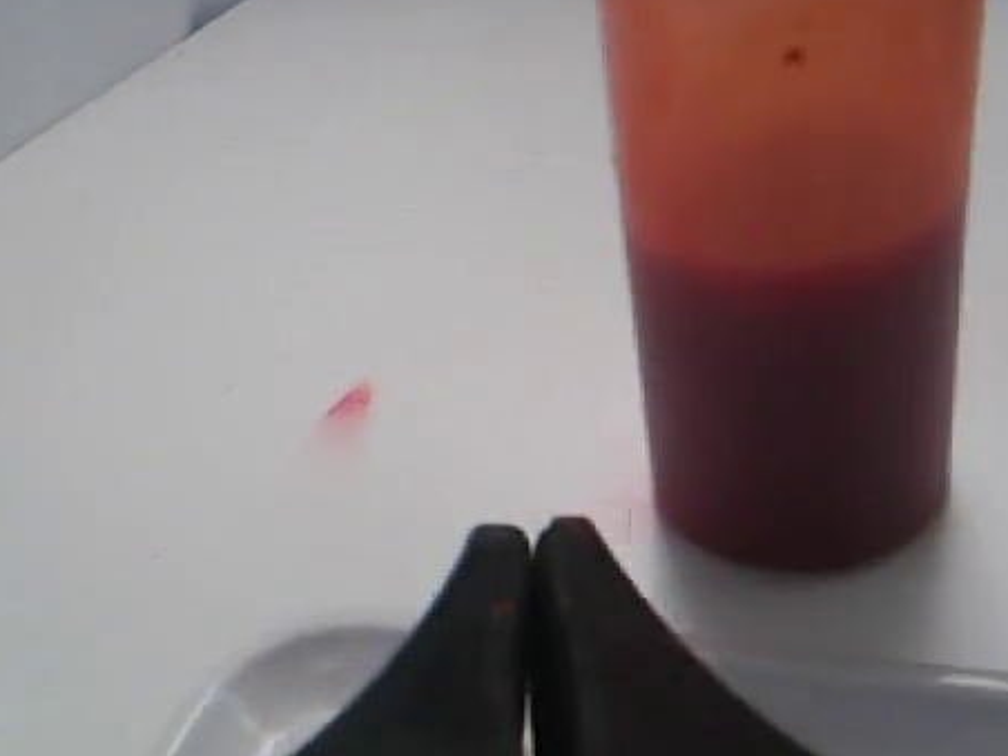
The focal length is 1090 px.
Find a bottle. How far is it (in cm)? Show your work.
Position in the image: (792, 201)
Opposite edges: (623, 218), (964, 218)
Size in pixels = 964 - 623 = 341 px
Physical size ≈ 6.4 cm
Distance = focal length * physical size / size in pixels = 1090 * 6.4 / 341 = 20.5 cm
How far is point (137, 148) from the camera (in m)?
0.541
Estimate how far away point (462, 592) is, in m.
0.110
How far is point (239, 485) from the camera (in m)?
0.304
